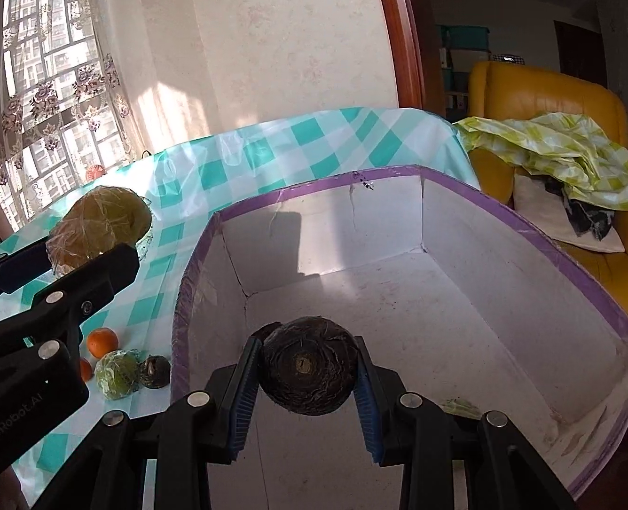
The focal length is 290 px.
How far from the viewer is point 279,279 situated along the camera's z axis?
0.347m

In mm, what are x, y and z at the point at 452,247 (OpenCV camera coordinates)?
(154, -10, 296)

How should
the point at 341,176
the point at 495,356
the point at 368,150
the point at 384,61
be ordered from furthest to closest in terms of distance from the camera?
the point at 384,61 > the point at 368,150 > the point at 341,176 > the point at 495,356

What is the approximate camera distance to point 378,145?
1.365 ft

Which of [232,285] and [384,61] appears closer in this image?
[232,285]

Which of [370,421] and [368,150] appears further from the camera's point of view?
[368,150]

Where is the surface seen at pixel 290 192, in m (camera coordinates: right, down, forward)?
(-0.025, -0.068, 0.307)

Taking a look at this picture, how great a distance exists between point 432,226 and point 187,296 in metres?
0.277

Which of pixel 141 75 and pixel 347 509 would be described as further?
pixel 141 75

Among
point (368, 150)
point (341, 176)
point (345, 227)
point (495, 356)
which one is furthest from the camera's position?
point (368, 150)

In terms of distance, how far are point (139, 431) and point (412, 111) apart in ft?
1.460

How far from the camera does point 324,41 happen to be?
67.4cm

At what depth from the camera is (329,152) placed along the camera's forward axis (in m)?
0.549

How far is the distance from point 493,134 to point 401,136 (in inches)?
28.46

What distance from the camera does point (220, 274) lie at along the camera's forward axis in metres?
0.271

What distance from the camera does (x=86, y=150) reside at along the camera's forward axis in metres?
1.067

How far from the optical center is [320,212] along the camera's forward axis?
326mm

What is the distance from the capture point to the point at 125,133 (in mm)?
1145

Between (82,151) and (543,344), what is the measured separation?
5.645ft

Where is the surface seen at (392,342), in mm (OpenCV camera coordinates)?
(74, 81, 258)

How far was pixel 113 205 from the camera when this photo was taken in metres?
0.114

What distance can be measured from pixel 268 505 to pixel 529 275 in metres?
0.266
